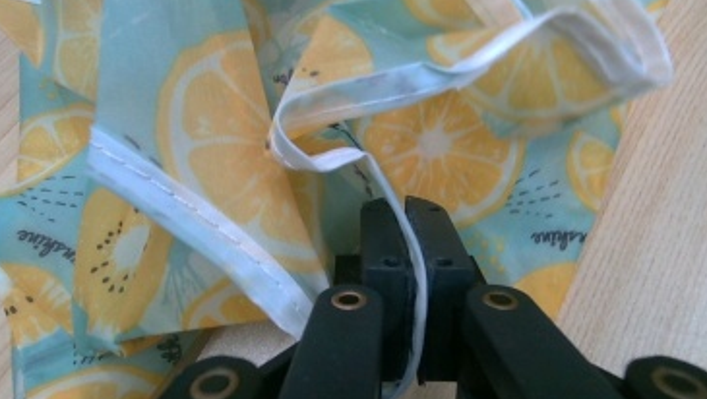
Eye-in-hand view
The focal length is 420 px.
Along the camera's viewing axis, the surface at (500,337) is 0.06 m out.
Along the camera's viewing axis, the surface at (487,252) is 0.11 m out.
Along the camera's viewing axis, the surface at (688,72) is 0.14 m out.
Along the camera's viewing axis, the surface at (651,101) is 0.14 m out.
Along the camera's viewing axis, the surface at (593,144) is 0.12 m out.
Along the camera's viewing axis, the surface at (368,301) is 0.07 m out.
